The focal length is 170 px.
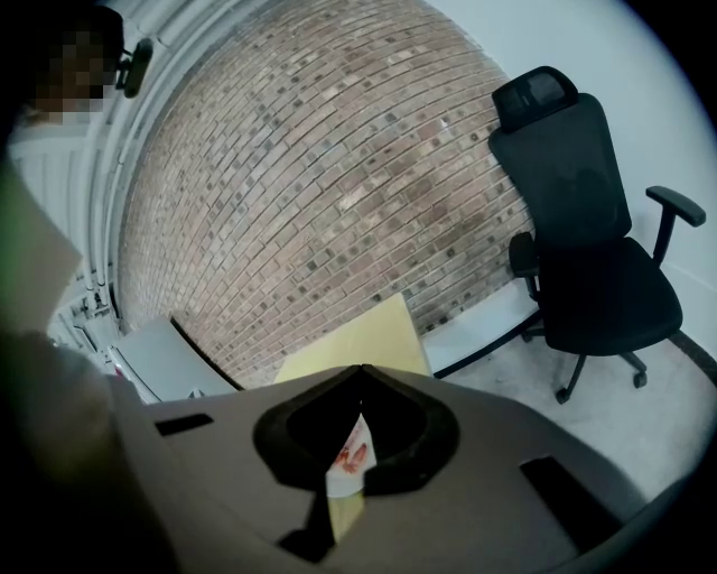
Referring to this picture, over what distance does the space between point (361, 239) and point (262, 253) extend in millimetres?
467

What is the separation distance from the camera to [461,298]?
750mm

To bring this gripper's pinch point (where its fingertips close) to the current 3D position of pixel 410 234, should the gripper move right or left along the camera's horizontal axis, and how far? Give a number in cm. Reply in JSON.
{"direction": "right", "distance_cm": 21.4}

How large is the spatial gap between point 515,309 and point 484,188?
2.102 feet

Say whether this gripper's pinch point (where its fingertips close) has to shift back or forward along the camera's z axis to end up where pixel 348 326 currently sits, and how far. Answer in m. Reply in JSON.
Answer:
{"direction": "forward", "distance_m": 0.478}

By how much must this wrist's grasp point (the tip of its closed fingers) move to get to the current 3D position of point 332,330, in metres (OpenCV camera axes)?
(-0.138, 0.206, 0.758)

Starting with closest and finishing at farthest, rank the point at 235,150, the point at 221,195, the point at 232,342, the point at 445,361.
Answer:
the point at 235,150 → the point at 221,195 → the point at 445,361 → the point at 232,342

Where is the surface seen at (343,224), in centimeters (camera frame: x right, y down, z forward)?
(-6.6, -22.8, 66.3)

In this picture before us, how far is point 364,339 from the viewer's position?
1.499 feet

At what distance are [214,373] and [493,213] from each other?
7.033 feet

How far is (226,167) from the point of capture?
0.575m

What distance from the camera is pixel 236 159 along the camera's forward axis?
1.846 feet

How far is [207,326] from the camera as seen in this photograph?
0.950 meters

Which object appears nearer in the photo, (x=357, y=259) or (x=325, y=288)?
(x=357, y=259)

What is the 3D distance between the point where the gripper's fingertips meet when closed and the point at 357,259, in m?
0.623

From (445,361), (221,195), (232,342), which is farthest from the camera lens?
(232,342)

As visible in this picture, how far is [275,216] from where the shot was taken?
0.661 m

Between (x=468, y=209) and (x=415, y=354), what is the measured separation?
2.079 ft

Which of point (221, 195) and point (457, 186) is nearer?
point (457, 186)

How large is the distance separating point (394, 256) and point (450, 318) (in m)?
0.449

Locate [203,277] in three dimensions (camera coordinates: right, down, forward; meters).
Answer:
(-0.937, -0.021, 0.799)

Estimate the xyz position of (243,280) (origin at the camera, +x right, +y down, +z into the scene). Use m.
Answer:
(-0.611, -0.001, 0.788)

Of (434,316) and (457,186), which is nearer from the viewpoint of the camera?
(457,186)

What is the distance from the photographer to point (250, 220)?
669mm

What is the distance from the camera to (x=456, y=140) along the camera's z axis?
0.499m

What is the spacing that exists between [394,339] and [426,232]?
0.472 meters

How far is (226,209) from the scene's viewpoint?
65.0 centimetres
